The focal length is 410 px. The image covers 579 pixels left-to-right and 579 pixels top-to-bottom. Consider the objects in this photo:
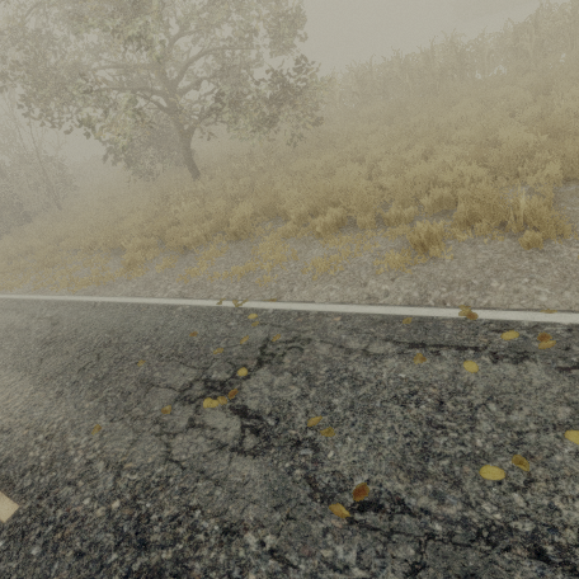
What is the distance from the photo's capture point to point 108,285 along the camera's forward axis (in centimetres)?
940

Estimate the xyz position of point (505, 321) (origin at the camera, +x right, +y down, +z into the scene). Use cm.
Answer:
(217, 30, 436)

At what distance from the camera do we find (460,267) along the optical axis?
18.5ft

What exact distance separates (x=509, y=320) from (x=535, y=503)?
193 centimetres

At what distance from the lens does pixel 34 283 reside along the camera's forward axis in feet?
37.0

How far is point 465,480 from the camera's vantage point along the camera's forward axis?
3.13 meters

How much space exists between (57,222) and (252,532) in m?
17.8

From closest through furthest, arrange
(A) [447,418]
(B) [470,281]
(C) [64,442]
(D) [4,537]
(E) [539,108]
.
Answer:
(A) [447,418]
(D) [4,537]
(C) [64,442]
(B) [470,281]
(E) [539,108]

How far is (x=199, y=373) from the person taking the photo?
5.11 meters

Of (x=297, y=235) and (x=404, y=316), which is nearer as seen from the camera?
(x=404, y=316)

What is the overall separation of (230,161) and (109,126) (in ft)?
16.1

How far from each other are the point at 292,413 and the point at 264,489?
78cm

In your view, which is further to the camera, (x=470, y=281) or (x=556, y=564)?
(x=470, y=281)

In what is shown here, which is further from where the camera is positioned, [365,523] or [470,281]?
[470,281]

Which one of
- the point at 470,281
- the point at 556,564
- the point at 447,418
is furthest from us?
the point at 470,281

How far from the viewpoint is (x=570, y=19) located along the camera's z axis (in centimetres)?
1156

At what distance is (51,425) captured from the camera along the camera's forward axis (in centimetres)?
512

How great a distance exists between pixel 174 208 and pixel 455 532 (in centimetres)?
1061

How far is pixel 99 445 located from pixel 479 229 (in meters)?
5.71

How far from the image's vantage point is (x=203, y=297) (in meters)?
7.19

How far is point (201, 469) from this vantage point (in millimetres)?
3879

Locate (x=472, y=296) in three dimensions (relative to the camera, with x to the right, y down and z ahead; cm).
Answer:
(214, 5, 502)

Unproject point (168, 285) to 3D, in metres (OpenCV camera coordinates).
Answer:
(-2.54, -0.12, 8.27)
